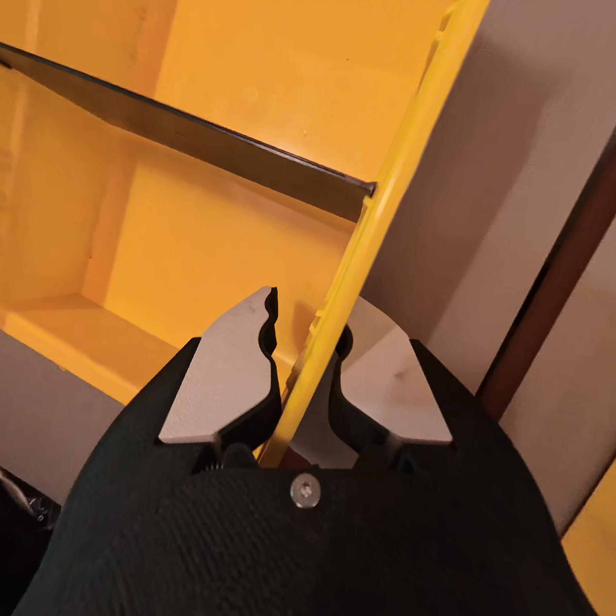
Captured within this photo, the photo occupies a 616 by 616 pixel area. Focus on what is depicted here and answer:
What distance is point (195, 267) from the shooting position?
7.52 inches

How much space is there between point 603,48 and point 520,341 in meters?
0.166

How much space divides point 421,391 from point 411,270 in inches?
4.70

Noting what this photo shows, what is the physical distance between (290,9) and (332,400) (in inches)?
8.65

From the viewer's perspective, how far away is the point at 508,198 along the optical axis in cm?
16.1

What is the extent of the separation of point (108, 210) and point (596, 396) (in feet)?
1.169

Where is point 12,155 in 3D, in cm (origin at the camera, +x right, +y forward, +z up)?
(-16.7, 14.7, 8.6)

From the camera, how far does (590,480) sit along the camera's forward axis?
0.563ft

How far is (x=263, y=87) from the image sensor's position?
16.4 cm

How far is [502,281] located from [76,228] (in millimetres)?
295

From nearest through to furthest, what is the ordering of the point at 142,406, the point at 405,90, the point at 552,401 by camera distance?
1. the point at 142,406
2. the point at 405,90
3. the point at 552,401

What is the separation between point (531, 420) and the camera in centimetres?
17.4

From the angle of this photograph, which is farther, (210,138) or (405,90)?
(405,90)

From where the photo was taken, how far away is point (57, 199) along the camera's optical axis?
0.173 m

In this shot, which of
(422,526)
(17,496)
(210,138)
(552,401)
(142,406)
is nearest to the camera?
(422,526)

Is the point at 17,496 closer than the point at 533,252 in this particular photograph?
No

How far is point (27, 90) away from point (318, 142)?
0.161 meters

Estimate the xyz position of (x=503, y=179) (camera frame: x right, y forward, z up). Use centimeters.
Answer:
(11.9, 16.1, 7.8)

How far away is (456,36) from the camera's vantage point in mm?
67

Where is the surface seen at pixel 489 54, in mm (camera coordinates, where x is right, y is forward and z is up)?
(106, 155, 148)

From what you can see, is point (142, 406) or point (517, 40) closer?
point (142, 406)

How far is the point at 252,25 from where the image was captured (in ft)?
0.527

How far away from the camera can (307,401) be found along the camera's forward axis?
3.50 inches
